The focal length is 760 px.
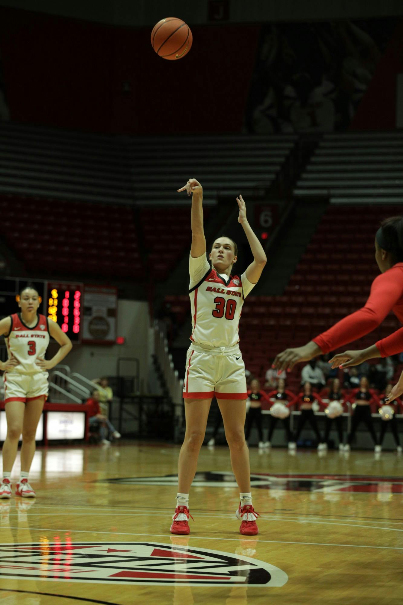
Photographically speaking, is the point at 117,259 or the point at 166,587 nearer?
the point at 166,587

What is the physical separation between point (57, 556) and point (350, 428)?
13.0 m

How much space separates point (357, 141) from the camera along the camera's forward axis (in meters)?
26.6

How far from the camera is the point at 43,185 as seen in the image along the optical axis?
81.4ft

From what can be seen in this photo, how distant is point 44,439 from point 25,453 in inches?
334

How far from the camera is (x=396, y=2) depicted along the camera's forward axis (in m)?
25.7

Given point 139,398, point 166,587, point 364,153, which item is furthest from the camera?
point 364,153

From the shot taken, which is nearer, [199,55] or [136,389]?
[136,389]

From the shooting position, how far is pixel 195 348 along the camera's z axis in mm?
5543

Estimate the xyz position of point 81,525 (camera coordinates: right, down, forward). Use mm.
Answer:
(-898, 1666, 5633)

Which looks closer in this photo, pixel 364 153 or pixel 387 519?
pixel 387 519

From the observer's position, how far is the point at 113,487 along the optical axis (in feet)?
28.1

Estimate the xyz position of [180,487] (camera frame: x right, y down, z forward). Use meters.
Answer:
(-0.15, 1.33, 5.44)

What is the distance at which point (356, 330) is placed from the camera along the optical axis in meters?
3.03

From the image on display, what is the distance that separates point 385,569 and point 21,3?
25964 mm

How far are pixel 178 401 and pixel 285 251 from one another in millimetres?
7538

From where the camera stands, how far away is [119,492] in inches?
315

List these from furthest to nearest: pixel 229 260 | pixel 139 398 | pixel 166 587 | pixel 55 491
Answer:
pixel 139 398, pixel 55 491, pixel 229 260, pixel 166 587

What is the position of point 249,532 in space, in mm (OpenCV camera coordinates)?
(339, 1630, 5352)

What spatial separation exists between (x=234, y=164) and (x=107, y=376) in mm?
9643

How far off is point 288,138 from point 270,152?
972 millimetres

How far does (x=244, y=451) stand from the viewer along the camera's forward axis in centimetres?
555

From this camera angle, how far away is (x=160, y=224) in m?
24.9
